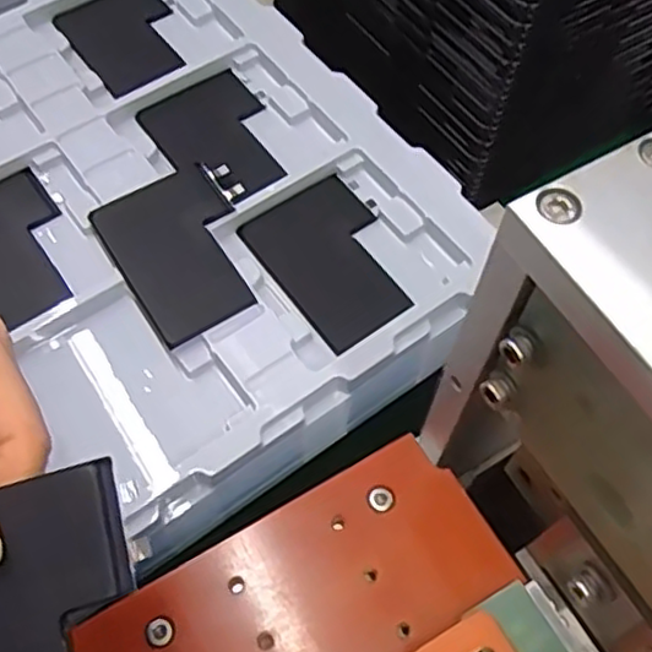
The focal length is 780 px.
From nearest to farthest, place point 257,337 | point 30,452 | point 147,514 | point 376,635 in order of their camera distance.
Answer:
point 30,452 → point 376,635 → point 147,514 → point 257,337

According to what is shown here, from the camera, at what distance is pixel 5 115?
43.6cm

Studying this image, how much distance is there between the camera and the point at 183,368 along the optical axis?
36.4 centimetres

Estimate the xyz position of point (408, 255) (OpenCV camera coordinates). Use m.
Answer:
(0.042, -0.036, 0.396)

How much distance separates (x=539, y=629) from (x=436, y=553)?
39mm

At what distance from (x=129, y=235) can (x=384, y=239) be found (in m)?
0.131

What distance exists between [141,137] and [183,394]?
154 millimetres

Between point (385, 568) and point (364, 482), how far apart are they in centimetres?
3.0

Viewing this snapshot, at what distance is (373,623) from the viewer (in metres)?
0.255

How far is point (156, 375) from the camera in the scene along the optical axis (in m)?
0.363

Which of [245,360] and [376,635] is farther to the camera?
[245,360]

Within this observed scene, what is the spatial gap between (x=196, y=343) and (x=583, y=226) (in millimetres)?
227

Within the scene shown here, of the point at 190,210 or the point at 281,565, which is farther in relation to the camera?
the point at 190,210

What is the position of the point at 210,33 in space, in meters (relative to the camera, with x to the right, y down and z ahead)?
(-0.071, -0.180, 0.475)

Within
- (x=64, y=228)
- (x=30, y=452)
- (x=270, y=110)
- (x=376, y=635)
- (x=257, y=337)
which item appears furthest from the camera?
(x=270, y=110)

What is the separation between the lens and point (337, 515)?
0.271 meters

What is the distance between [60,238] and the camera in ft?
1.307

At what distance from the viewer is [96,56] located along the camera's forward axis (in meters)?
0.479

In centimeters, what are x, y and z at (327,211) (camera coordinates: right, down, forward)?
(0.1, -6.4, 43.0)

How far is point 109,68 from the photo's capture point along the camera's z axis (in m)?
0.481

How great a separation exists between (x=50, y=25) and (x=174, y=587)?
360 mm

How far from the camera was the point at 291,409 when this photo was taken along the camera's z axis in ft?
1.140

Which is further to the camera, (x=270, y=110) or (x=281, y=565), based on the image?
(x=270, y=110)
